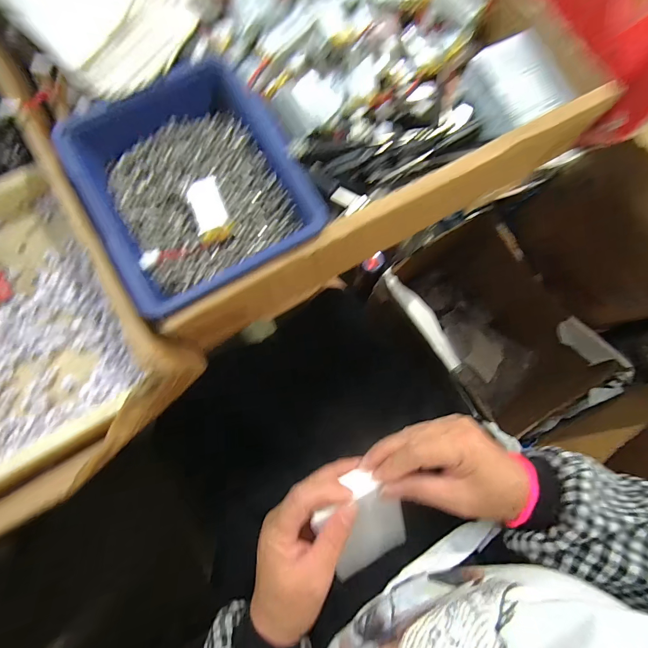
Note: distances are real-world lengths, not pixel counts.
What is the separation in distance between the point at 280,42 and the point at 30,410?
305mm

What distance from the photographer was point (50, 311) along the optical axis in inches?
8.94

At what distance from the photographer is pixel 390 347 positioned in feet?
2.610

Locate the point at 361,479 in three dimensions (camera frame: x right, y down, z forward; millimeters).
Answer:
(30, 124, 253)

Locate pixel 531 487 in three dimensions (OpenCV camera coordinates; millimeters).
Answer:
(152, 120, 232)

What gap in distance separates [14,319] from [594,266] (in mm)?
821

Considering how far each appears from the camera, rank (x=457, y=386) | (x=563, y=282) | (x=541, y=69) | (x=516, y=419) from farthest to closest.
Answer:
(x=516, y=419)
(x=563, y=282)
(x=457, y=386)
(x=541, y=69)

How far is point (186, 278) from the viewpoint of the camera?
0.202 metres

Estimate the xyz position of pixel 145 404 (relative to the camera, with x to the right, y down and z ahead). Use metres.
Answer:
(-0.111, 0.050, 0.197)

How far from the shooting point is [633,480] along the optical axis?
25.3 centimetres

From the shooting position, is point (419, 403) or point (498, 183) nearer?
point (498, 183)

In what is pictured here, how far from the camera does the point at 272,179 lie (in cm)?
21.4

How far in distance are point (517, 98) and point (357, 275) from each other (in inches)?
26.20

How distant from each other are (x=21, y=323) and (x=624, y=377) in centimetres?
88.8

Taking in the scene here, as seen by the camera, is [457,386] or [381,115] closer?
[381,115]

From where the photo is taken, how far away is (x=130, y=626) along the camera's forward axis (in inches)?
35.61

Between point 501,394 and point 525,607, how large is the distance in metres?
0.661

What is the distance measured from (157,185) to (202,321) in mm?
101

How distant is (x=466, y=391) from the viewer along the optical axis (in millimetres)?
606

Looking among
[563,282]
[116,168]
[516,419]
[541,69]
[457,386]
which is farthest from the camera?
[516,419]

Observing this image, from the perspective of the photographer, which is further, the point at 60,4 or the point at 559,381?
the point at 559,381

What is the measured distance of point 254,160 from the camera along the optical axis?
0.217 meters

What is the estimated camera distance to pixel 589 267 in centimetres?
60.5
